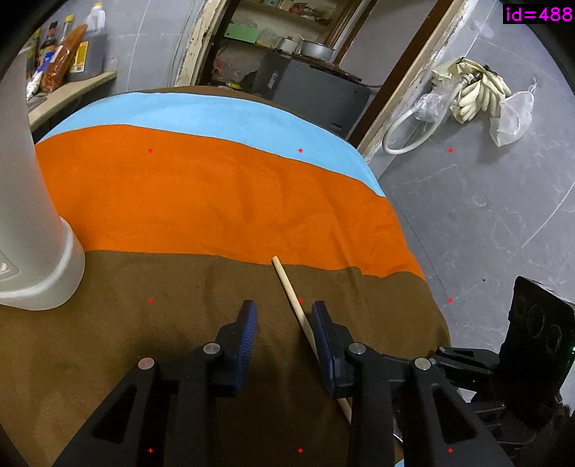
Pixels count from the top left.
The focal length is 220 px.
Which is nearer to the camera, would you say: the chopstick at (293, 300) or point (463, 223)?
the chopstick at (293, 300)
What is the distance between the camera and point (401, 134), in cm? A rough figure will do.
66 cm
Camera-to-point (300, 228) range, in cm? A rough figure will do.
18 cm
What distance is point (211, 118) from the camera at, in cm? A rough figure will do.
24 cm
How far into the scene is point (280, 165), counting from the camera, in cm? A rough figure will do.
23 cm
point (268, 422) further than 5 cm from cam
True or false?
true
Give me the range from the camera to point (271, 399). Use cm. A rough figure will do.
10 cm
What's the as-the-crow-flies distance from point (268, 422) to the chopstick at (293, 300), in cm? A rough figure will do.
8 cm
